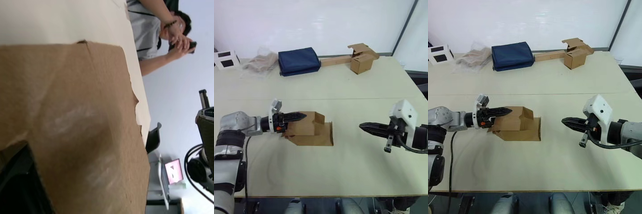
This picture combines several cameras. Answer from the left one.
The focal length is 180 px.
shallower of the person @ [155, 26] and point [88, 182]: point [88, 182]
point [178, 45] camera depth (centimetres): 86.6
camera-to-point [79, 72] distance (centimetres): 7.1
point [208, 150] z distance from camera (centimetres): 8.4
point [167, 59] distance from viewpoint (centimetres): 89.4
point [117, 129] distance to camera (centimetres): 9.2
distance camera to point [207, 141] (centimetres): 8.5
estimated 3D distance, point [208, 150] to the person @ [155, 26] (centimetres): 96.3
